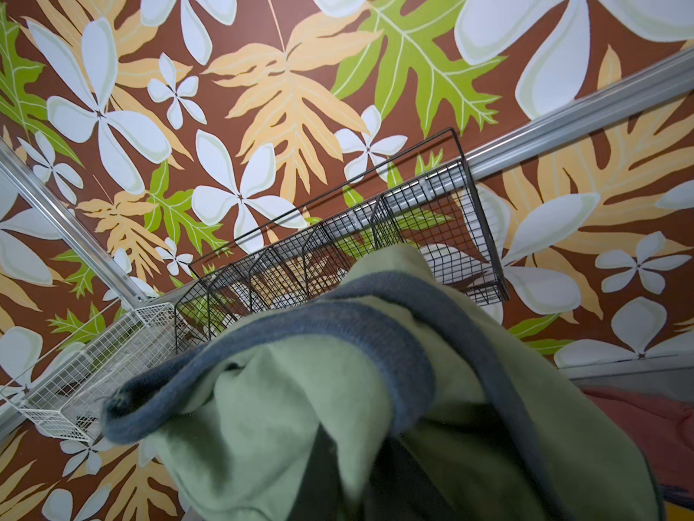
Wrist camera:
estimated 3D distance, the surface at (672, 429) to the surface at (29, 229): 1.164 m
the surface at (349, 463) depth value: 0.065 m
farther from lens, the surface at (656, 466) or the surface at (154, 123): the surface at (154, 123)
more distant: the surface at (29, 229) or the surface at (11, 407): the surface at (29, 229)
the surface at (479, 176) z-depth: 0.371 m
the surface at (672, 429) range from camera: 0.369 m
